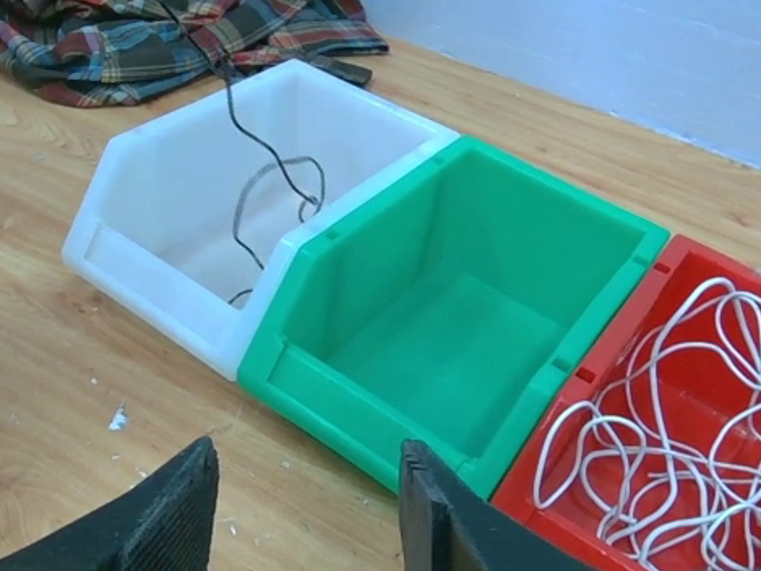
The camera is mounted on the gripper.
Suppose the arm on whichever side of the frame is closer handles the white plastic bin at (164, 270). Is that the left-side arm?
yes
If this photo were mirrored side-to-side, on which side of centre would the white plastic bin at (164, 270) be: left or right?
right
